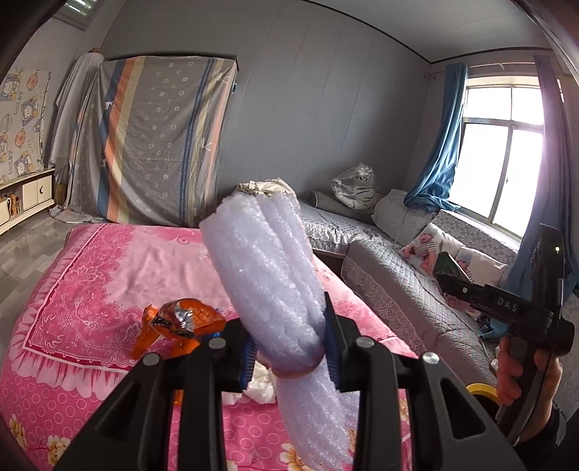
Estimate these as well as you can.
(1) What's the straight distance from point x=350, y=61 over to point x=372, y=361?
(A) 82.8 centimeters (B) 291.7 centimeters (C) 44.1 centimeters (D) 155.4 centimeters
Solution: (B)
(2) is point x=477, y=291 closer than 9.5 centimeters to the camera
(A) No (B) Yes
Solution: (A)
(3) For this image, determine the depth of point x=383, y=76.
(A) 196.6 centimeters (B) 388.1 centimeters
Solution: (A)
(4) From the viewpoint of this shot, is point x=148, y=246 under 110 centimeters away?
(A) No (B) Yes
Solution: (B)
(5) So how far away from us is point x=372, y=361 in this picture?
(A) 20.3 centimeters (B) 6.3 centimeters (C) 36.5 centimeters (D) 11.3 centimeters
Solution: (B)
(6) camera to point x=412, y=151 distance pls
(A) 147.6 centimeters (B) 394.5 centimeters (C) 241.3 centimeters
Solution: (C)
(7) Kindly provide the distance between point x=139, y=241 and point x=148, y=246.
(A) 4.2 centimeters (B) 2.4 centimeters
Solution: (A)
